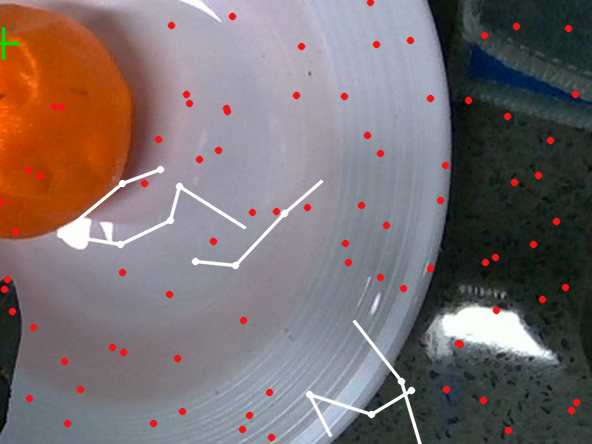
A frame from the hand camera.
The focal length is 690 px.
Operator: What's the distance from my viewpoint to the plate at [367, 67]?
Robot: 17.0cm
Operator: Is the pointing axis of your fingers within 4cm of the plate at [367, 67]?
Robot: yes
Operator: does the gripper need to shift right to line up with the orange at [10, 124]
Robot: no
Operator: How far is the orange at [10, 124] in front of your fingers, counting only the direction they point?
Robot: 8.9cm
